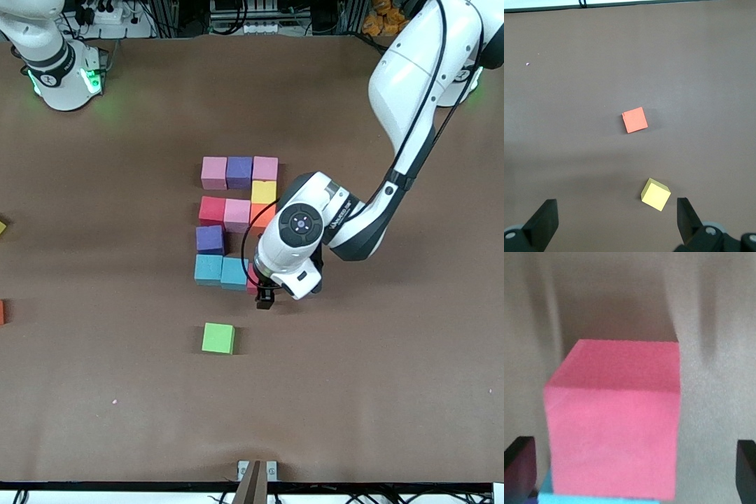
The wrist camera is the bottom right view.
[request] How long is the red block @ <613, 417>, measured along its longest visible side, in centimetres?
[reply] 8.1
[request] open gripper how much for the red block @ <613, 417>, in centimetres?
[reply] 5.3
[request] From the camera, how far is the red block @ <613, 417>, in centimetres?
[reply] 13.8
